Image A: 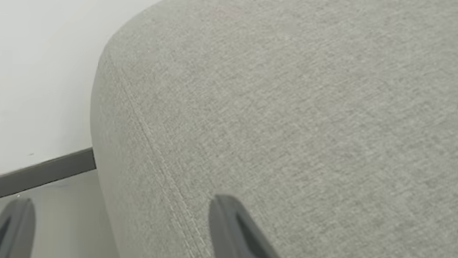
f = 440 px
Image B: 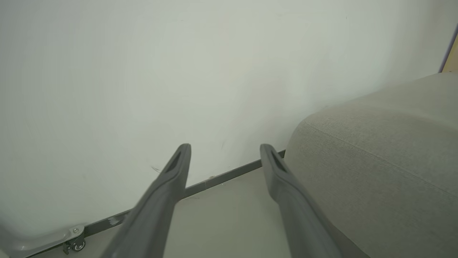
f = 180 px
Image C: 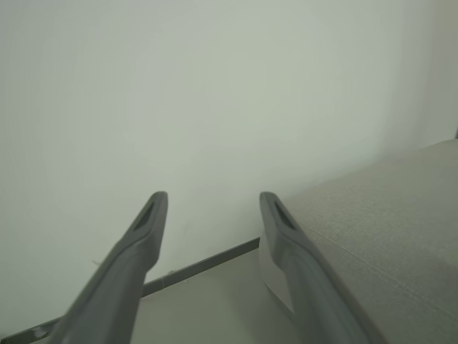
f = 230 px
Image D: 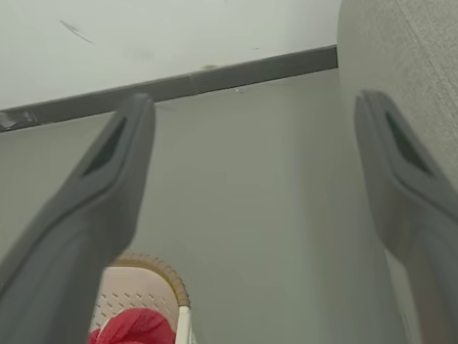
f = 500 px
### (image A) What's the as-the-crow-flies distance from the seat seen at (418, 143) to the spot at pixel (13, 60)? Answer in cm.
57.7 centimetres

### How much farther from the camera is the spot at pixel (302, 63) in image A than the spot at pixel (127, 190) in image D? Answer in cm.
17.5 centimetres

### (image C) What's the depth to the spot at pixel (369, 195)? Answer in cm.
54.4 centimetres

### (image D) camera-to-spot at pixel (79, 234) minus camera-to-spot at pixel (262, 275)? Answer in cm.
-55.7 centimetres

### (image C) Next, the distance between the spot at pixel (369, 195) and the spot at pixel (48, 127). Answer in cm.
74.0 centimetres

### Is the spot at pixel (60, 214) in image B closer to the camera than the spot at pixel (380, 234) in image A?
No

